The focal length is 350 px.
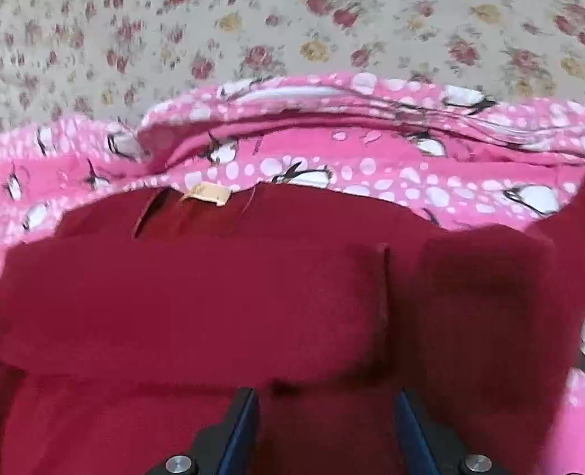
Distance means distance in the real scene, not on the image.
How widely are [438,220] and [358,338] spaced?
116 millimetres

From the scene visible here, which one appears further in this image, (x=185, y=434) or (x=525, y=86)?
(x=525, y=86)

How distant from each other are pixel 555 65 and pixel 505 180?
0.152 m

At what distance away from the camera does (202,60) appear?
330 millimetres

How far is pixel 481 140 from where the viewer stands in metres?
0.262

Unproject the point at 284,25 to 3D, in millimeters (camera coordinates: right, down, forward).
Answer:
(-13, -215, 303)

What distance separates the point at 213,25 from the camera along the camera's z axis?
319mm

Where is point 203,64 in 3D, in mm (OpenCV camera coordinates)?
(-95, -188, 331)

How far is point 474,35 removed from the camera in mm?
260

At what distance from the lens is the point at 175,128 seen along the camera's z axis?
30.6cm

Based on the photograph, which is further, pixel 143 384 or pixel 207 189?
pixel 207 189

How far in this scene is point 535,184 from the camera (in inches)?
9.36

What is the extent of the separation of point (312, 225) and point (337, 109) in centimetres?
11.6

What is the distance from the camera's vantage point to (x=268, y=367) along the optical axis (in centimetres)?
14.3

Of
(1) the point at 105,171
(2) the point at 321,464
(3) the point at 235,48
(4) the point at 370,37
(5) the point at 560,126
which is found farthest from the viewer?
(1) the point at 105,171

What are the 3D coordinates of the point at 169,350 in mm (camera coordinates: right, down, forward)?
(-61, 53, 157)

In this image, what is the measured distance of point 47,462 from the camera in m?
0.122

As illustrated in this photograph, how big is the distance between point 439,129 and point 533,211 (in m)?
0.106

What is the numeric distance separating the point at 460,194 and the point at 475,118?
0.262ft

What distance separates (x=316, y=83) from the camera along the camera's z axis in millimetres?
260

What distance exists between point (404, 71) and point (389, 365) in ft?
0.874

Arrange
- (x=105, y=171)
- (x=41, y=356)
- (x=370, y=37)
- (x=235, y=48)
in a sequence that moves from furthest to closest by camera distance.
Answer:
(x=105, y=171) → (x=235, y=48) → (x=370, y=37) → (x=41, y=356)

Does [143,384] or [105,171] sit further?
[105,171]
